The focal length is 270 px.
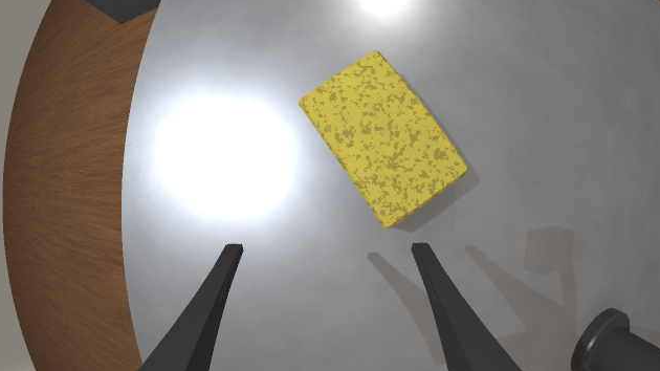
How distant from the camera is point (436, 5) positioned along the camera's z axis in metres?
0.20

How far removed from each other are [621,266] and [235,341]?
420 millimetres

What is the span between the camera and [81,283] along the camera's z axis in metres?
1.10

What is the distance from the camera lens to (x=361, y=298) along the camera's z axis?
0.20m

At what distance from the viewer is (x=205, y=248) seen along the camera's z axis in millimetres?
223

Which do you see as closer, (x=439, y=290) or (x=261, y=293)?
(x=439, y=290)

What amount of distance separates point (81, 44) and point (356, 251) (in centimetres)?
255.1

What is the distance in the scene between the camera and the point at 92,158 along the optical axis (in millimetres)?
1102

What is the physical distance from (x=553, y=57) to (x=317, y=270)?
30.9 centimetres

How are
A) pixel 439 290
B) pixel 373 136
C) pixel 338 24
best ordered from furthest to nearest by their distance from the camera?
pixel 338 24 > pixel 373 136 > pixel 439 290

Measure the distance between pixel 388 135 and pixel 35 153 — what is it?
2892mm

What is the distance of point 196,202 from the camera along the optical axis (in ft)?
0.74

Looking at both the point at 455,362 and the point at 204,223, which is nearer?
the point at 455,362

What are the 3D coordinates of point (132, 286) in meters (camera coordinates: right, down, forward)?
(-0.232, 0.119, 0.238)

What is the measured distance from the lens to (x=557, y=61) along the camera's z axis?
0.589ft

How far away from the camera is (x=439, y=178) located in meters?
0.16

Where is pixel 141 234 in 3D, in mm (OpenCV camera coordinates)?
(-205, 53, 237)

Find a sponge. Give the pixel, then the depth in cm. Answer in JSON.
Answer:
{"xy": [383, 138], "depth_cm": 17.1}
